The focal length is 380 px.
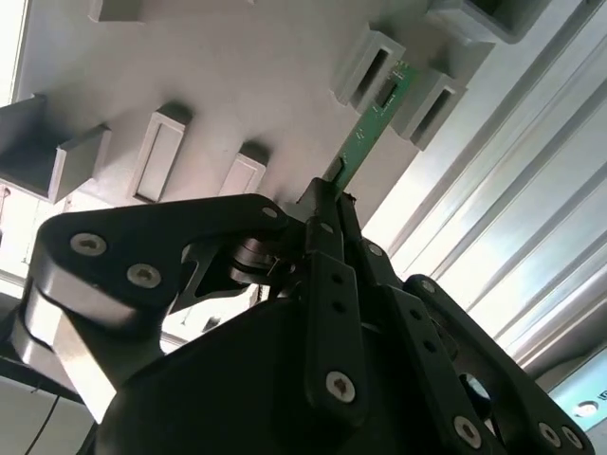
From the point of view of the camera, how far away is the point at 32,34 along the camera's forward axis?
18.5 centimetres

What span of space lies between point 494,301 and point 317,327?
247 mm

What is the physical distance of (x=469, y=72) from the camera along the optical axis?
7.59 inches

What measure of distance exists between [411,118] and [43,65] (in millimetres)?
190

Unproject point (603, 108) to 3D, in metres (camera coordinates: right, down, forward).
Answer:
(0.168, -0.065, 0.206)

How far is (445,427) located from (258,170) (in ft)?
0.538

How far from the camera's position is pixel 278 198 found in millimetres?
227

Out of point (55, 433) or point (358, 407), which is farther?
point (55, 433)

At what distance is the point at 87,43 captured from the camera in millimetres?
186

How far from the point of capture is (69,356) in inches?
2.83

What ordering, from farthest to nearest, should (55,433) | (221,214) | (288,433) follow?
(55,433) > (221,214) > (288,433)

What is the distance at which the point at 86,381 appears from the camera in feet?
0.225

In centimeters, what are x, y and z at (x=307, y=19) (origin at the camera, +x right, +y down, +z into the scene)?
(0.3, -10.0, 18.1)

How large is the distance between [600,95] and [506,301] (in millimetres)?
148

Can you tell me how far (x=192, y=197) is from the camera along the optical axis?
8.92 inches

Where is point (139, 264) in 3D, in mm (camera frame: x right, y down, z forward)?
(-33, 8, 77)

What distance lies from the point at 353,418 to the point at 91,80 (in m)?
0.209

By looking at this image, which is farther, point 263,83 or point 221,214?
point 263,83

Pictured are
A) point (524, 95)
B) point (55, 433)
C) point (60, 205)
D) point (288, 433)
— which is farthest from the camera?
point (55, 433)

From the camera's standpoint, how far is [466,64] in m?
0.191

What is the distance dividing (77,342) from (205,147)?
15.8 cm

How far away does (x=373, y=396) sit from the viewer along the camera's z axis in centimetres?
7.5

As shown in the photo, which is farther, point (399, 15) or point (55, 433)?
point (55, 433)
